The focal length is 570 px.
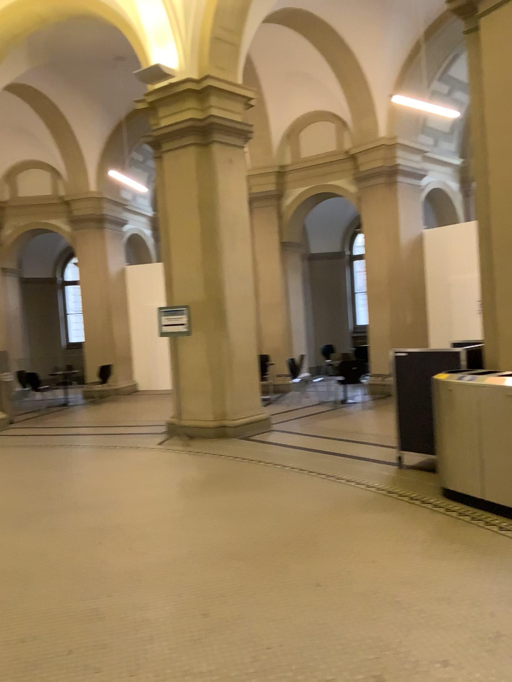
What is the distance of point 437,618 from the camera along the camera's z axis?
9.32 feet

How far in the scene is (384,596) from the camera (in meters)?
3.08

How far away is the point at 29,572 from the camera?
369 cm

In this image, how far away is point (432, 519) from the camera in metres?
4.14

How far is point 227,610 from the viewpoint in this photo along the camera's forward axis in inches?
120

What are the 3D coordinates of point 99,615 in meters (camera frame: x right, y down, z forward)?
(-0.86, 1.50, 3.09)

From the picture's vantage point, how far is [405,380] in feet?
16.3

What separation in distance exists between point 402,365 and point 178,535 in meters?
2.35

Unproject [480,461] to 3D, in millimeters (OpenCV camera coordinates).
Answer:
(1662, 910, 4242)

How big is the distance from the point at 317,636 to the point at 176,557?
132 centimetres

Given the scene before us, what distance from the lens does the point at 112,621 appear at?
9.92ft

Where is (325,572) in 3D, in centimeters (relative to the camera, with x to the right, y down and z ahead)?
(41, 140, 340)

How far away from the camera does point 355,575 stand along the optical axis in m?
3.34

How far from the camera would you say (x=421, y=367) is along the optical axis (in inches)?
191
